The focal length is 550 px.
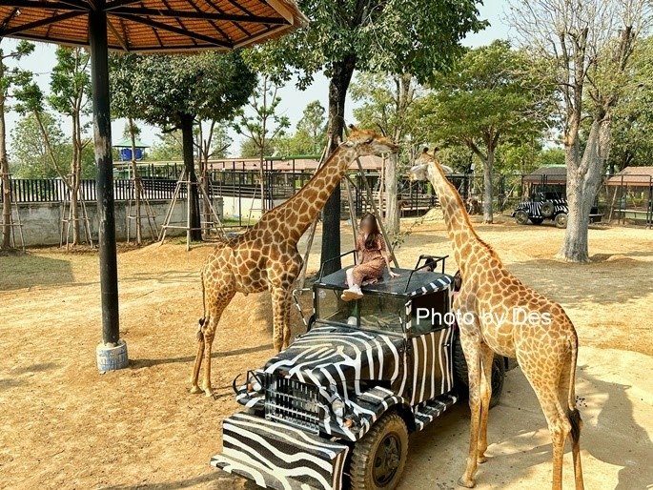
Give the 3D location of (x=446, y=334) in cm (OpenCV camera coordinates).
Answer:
(124, 92, 568)

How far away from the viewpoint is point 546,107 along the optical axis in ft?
57.4

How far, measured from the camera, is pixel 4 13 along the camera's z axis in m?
8.13

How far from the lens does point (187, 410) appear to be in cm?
626

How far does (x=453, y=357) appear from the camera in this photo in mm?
5824

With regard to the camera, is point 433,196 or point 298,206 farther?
point 433,196

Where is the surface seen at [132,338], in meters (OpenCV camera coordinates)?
(-3.13, 1.52, 8.87)

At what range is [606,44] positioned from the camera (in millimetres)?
14867

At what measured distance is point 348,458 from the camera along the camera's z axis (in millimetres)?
4230

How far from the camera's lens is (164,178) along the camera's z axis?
2864 centimetres

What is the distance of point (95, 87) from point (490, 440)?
646cm

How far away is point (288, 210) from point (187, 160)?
1323cm

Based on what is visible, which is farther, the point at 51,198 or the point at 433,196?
the point at 433,196

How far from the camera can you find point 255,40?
8.90m

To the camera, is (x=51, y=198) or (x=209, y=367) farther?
(x=51, y=198)

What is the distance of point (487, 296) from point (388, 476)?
1.78 m

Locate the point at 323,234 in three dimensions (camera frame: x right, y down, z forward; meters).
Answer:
(-0.06, -0.22, 10.96)

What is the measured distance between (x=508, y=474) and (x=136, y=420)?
388 cm

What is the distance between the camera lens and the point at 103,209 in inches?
289

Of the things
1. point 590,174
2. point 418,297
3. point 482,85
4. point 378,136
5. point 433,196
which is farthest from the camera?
point 433,196

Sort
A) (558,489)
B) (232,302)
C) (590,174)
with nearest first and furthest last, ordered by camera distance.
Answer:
(558,489)
(232,302)
(590,174)

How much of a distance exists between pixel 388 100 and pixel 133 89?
14979 millimetres

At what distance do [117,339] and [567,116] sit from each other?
13826 mm
